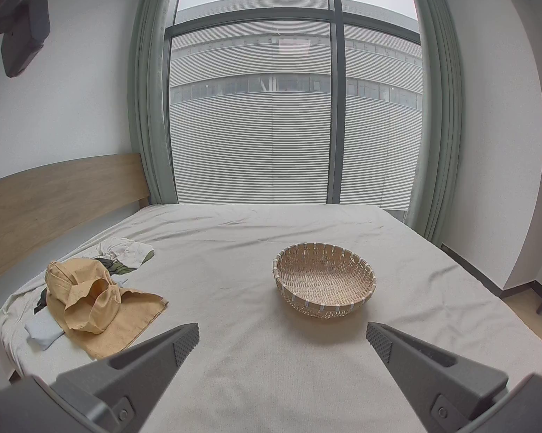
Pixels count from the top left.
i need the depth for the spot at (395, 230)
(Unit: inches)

33.9 inches.

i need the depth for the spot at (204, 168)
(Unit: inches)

58.6 inches.

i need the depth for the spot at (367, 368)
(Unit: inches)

9.4 inches.

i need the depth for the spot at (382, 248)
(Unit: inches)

26.4 inches.

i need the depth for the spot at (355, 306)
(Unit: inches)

12.8 inches.

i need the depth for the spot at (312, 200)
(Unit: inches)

59.9 inches.

